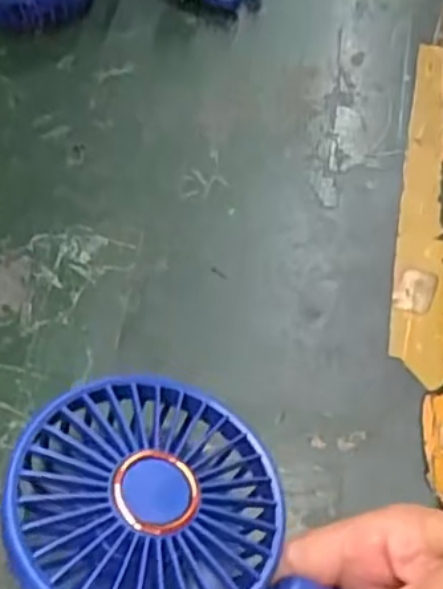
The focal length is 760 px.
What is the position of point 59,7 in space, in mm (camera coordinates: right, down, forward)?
(-105, -184, 511)

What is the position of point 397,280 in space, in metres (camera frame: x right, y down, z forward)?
(0.092, -0.007, 0.398)

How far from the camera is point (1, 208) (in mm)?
440

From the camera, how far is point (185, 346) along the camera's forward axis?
379 mm

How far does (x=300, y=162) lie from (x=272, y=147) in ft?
0.072

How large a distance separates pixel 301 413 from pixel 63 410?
150 mm

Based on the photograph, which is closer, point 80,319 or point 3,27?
point 80,319

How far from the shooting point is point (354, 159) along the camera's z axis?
1.472ft

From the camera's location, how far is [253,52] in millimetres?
506

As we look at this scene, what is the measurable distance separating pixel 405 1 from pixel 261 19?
96 mm

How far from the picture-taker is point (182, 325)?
0.389 m

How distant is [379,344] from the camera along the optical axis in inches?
14.82

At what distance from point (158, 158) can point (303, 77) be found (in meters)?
0.110

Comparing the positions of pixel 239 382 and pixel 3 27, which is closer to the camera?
pixel 239 382

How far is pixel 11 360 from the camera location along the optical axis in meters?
0.383

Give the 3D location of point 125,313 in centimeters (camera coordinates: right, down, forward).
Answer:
(-5.0, 1.0, 39.5)

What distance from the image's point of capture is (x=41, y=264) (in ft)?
1.370

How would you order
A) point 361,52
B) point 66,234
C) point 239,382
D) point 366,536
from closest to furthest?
1. point 366,536
2. point 239,382
3. point 66,234
4. point 361,52

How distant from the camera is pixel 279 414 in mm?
358

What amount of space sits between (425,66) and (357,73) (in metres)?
0.043

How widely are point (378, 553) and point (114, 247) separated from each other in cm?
24.0

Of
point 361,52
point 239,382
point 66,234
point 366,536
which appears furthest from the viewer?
point 361,52
